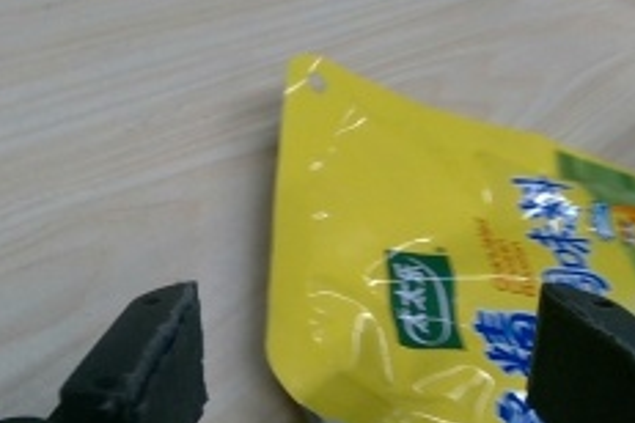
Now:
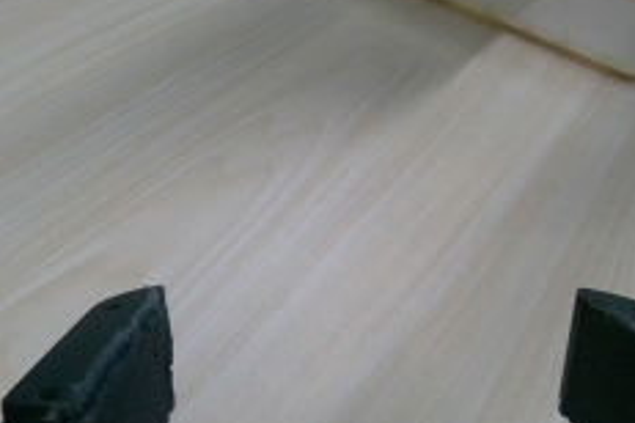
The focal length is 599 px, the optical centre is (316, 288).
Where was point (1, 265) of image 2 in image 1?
[199, 117]
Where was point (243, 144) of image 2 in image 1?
[460, 73]
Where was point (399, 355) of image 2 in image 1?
hidden
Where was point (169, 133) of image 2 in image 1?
[385, 36]
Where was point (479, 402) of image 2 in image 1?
out of view
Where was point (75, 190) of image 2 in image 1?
[284, 64]
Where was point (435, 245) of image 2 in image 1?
out of view
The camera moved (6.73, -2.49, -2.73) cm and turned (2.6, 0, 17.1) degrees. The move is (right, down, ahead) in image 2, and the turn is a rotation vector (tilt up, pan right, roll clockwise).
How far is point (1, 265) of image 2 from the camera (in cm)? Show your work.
In image 1: (199, 117)
Lens distortion: small
Without the rotation = (199, 117) rotated by (-2.6, 0, -17.1) degrees = (160, 187)
Parallax in x = 160 − 1 = 159 px
Pixels from centre = 160 − 316 = -156 px
Depth = (focal length × move right − pixels from centre × move ahead) / parallax = (599 × 6.73 − (-156) × (-2.73)) / 159 = (4031.27 − 425.88) / 159 = 3605.39 / 159 = 22.7 cm
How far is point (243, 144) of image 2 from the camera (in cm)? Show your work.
In image 1: (460, 73)
Lens distortion: small
Without the rotation = (460, 73) rotated by (-2.6, 0, -17.1) degrees = (393, 71)
Parallax in x = 393 − 243 = 150 px
Pixels from centre = 393 − 316 = 77 px
Depth = (focal length × move right − pixels from centre × move ahead) / parallax = (599 × 6.73 − 77 × (-2.73)) / 150 = (4031.27 − (-210.21)) / 150 = 4241.48 / 150 = 28.3 cm
